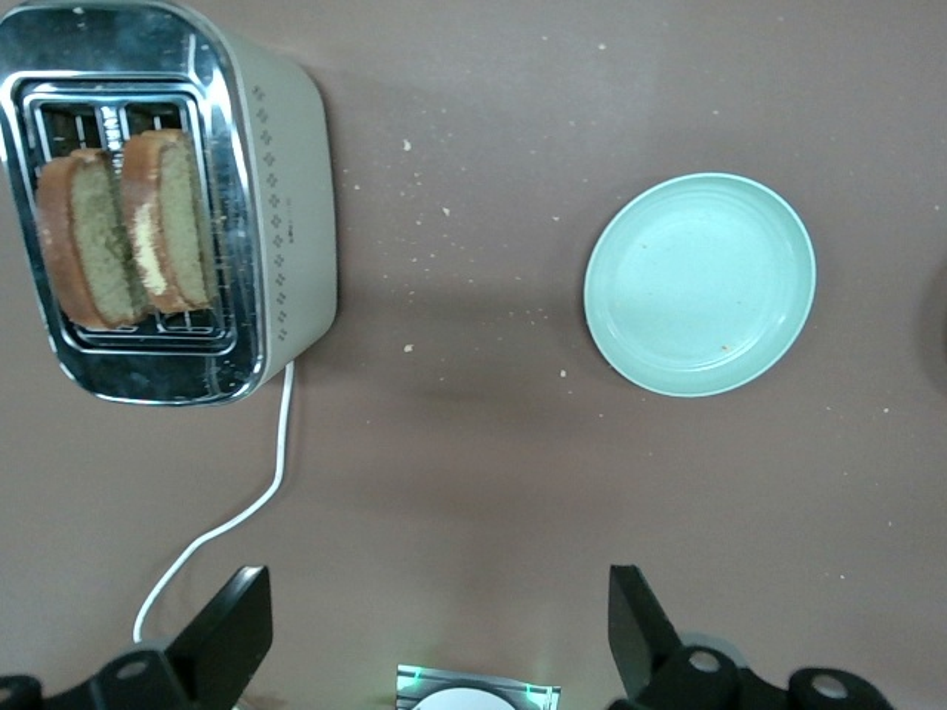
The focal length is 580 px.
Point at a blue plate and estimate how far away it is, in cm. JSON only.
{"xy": [702, 272], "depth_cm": 51.3}
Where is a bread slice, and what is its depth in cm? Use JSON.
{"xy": [83, 240], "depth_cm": 31.9}
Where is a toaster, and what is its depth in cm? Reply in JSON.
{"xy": [96, 73], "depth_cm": 32.6}
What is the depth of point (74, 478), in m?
0.630
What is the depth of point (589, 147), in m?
0.492
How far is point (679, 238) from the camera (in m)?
0.505
